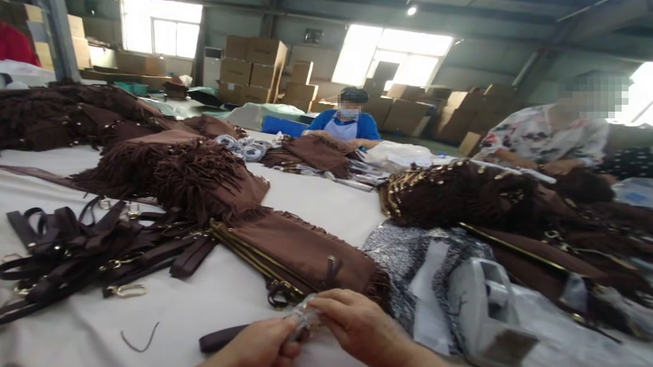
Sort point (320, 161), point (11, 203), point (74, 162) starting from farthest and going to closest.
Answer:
point (320, 161) > point (74, 162) > point (11, 203)

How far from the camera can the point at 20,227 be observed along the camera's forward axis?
0.45m

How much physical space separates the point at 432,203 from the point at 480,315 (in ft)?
1.41

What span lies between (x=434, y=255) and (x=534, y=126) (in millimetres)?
1493

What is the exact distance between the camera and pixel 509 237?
0.84m

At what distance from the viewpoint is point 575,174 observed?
1.66 m

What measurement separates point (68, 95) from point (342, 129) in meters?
1.47

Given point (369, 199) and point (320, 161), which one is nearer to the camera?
point (369, 199)

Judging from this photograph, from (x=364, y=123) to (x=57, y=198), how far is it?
1.70 meters

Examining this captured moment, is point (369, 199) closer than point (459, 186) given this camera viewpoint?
No

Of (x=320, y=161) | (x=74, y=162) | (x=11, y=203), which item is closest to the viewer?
(x=11, y=203)

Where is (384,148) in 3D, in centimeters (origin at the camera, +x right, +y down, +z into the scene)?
(30.6, -25.5, 151.1)

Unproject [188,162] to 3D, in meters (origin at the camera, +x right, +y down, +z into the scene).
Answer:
(-0.344, -0.068, 0.604)

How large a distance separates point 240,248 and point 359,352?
0.948 ft

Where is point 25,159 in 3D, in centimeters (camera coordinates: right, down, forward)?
(-96.6, -10.1, 68.9)

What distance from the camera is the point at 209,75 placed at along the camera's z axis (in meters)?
6.77

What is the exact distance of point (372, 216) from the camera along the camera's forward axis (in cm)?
92.5

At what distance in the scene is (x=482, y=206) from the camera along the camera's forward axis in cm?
83.6

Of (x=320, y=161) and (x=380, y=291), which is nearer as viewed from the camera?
(x=380, y=291)

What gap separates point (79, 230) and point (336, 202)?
29.15 inches

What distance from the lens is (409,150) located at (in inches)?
60.96

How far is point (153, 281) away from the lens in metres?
0.42

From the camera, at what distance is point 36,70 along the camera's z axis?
50.66 inches
